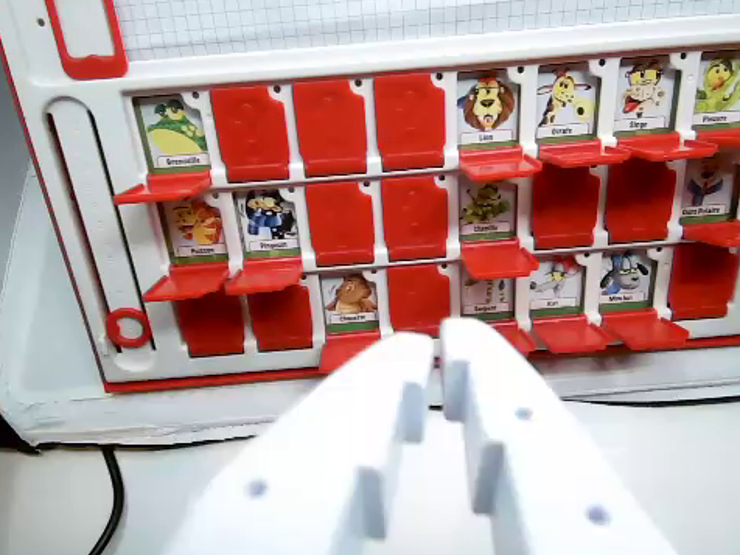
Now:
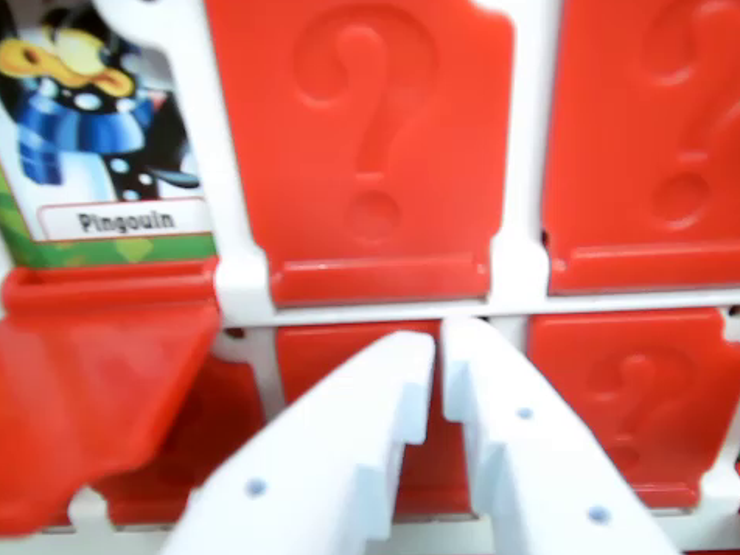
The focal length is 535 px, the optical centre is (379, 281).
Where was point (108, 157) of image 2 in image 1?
[272, 227]
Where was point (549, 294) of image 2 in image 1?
[389, 260]
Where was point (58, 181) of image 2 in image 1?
[257, 234]
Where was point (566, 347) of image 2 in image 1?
[397, 277]
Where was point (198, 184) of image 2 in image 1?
[296, 233]
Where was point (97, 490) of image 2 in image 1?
[253, 333]
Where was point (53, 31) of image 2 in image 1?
[264, 197]
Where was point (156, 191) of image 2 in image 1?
[283, 236]
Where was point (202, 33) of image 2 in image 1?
[303, 198]
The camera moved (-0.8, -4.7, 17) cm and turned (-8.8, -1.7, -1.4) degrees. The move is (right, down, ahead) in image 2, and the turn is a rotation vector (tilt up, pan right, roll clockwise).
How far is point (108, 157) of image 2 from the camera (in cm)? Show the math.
Same point in image 1: (272, 227)
Lens distortion: small
Corrected for the turn = (272, 227) rotated by (8.8, 1.7, 1.4) degrees = (288, 140)
Disparity in x = 288 - 108 = 180 px
Pixels from centre = 288 - 379 = -91 px
Depth = (focal length × move right - pixels from centre × move ahead) / disparity = (535 × (-0.8) - (-91) × 17) / 180 = (-428 - (-1547)) / 180 = 1119 / 180 = 6.2 cm
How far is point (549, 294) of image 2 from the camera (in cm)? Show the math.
Same point in image 1: (389, 260)
Lens distortion: small
Corrected for the turn = (389, 260) rotated by (8.8, 1.7, 1.4) degrees = (407, 177)
Disparity in x = 407 - 549 = -142 px
Pixels from centre = 407 - 379 = 28 px
Depth = (focal length × move right - pixels from centre × move ahead) / disparity = (535 × (-0.8) - 28 × 17) / (-142) = (-428 - 476) / (-142) = -904 / (-142) = 6.4 cm
